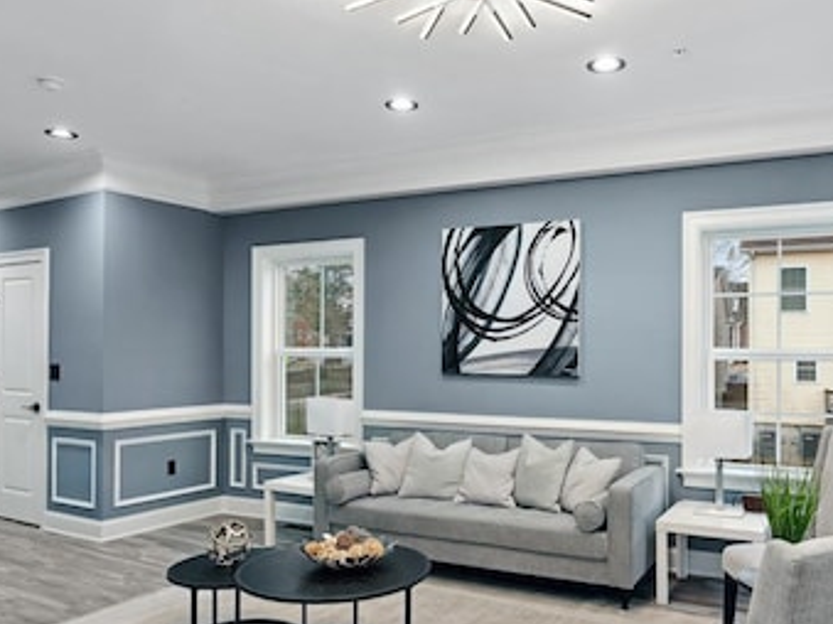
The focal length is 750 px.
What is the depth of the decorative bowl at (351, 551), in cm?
303.5
